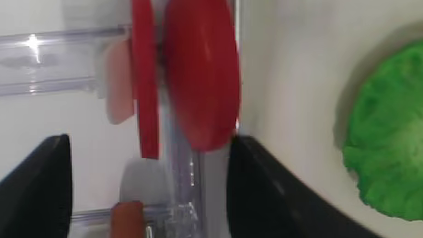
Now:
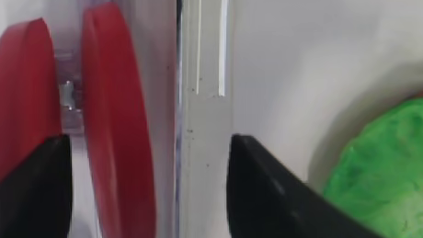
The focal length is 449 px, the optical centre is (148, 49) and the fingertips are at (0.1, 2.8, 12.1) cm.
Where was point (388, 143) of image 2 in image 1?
[395, 79]
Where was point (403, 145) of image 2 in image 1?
[407, 80]
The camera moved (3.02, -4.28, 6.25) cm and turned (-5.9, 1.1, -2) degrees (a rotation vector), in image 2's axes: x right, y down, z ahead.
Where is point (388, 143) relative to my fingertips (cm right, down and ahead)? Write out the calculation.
Same point in image 1: (395, 79)
Lens distortion: small
With the camera's turn undone = (395, 79) rotated by (5.9, -1.1, 2) degrees = (383, 41)
Parallax in y = 41 - 143 = -102 px
Pixels from centre = 41 - 49 = -8 px
Depth = (focal length * move down - pixels from centre * move ahead) / parallax = (449 * (-4.28) - (-8) * 6.25) / (-102) = (-1921.72 - (-50)) / (-102) = -1871.72 / (-102) = 18.4 cm
Right of the camera = (x - centre x) * depth / focal length = (388 - 148) * 18.4 / 449 = 9.8 cm
Down from the camera = (y - centre y) * depth / focal length = (143 - 49) * 18.4 / 449 = 3.9 cm
Offset = (right, down, depth) - fingertips = (9.8, 3.9, 18.4) - (0.1, 2.8, 12.1) = (9.7, 1.1, 6.3) cm
Between the fingers? no
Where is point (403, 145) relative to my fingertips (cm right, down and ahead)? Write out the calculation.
Same point in image 1: (407, 80)
Lens distortion: small
With the camera's turn undone = (407, 80) rotated by (5.9, -1.1, 2) degrees = (395, 42)
Parallax in y = 42 - 145 = -103 px
Pixels from centre = 42 - 49 = -7 px
Depth = (focal length * move down - pixels from centre * move ahead) / parallax = (449 * (-4.28) - (-7) * 6.25) / (-103) = (-1921.72 - (-43.75)) / (-103) = -1877.97 / (-103) = 18.2 cm
Right of the camera = (x - centre x) * depth / focal length = (403 - 148) * 18.2 / 449 = 10.3 cm
Down from the camera = (y - centre y) * depth / focal length = (145 - 49) * 18.2 / 449 = 3.9 cm
Offset = (right, down, depth) - fingertips = (10.3, 3.9, 18.2) - (0.1, 2.8, 12.1) = (10.2, 1.1, 6.1) cm
Between the fingers? no
